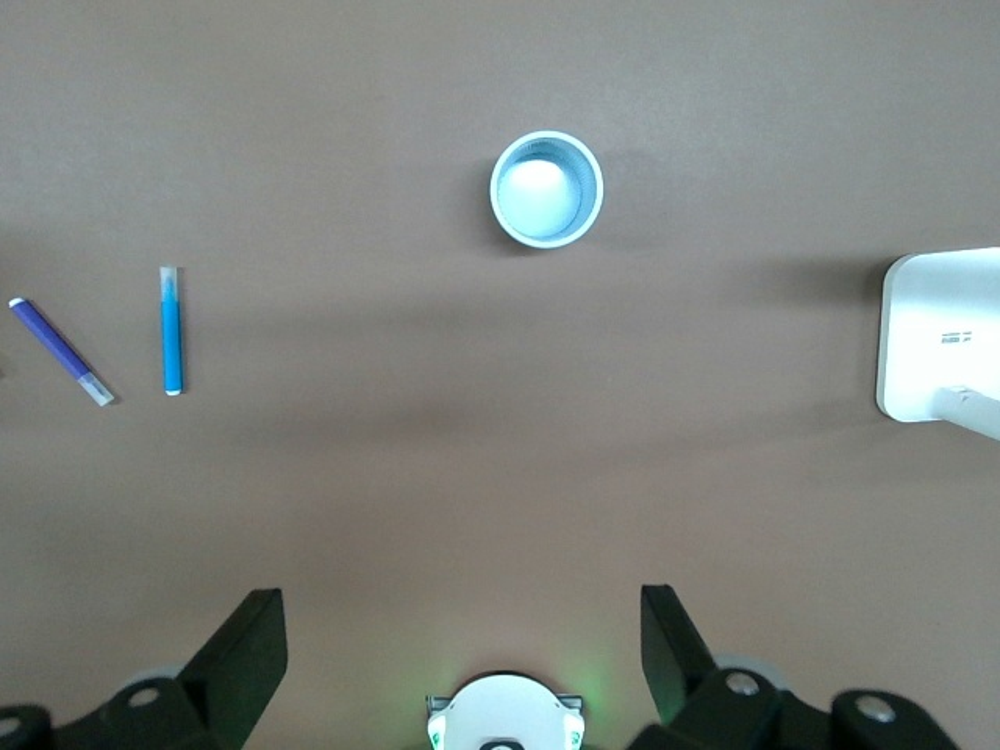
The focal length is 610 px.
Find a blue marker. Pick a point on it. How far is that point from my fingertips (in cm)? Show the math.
Where the fingertips would meet: pixel (463, 597), depth ~ 16.4 cm
Blue marker: pixel (53, 342), depth ~ 60.9 cm
Forward = object depth - fingertip depth = 60.9 - 16.4 = 44.5 cm
Right of the fingertips ~ -44.7 cm
Down from the fingertips ~ -9.5 cm
Distance = sqrt(forward**2 + right**2 + down**2) = sqrt(44.5**2 + (-44.7)**2 + (-9.5)**2) = 63.8 cm
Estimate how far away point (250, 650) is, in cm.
12.9
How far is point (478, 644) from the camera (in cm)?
70.6
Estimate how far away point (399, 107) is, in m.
0.554
